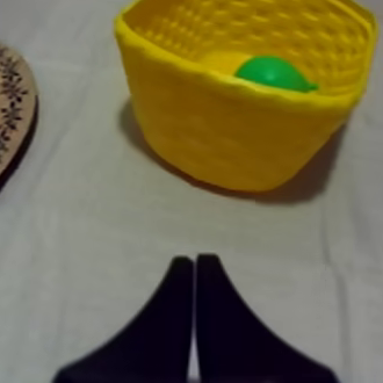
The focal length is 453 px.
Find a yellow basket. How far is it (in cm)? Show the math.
Pixel: (227, 133)
Opposite edges: (115, 33), (351, 112)
Size in the image = √((351 − 115)² + (112 − 33)²) = 249 px
Physical size ≈ 16.2 cm
Depth = focal length × physical size / size in the image = 453 × 16.2 / 249 = 29.5 cm
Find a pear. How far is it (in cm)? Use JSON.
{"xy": [274, 73], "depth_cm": 38.2}
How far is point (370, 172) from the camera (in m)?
0.388
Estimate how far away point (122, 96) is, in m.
0.409
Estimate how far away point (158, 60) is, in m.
0.274
